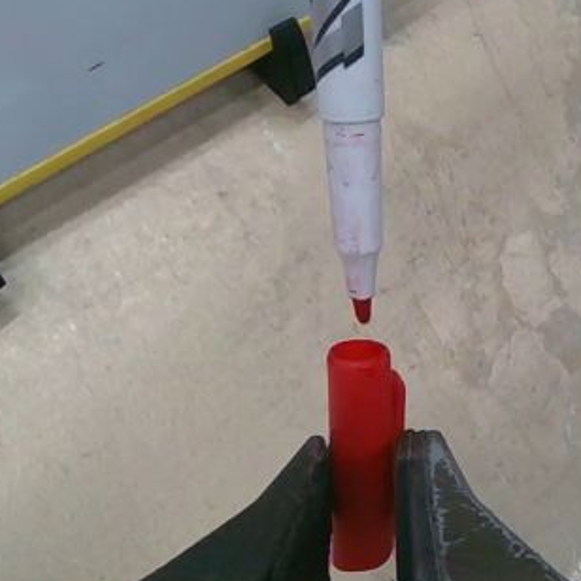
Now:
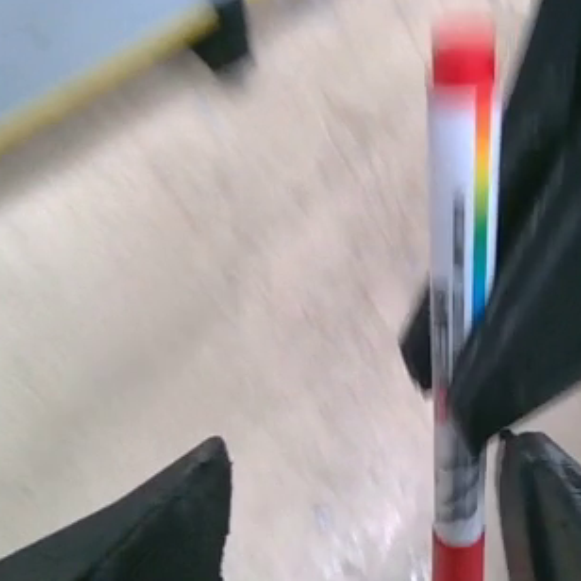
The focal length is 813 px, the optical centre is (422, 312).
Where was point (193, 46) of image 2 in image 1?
[255, 70]
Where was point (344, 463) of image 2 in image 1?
hidden
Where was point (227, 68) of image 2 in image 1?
[292, 93]
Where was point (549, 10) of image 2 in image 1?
moved
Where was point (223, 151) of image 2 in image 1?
[285, 170]
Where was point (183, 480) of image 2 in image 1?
on the gripper
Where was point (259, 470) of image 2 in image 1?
hidden
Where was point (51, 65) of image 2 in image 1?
[111, 91]
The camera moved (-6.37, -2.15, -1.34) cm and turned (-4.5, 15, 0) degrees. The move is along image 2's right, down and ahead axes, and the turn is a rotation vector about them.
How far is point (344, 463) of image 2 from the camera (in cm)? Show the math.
Match in image 1: hidden, so can't triangulate
Depth ~ 30.1 cm
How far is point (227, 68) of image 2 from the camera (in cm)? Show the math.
Match in image 1: (292, 93)
Lens distortion: small
Corrected for the turn = (292, 93) rotated by (4.5, -15, 0) degrees = (52, 1)
Disparity in x = 52 - 227 = -175 px
Pixels from centre = 52 - 422 = -370 px
Depth = (focal length * move right - pixels from centre * move ahead) / disparity = (813 * (-6.37) - (-370) * (-1.34)) / (-175) = (-5178.81 - 495.8) / (-175) = -5674.61 / (-175) = 32.4 cm
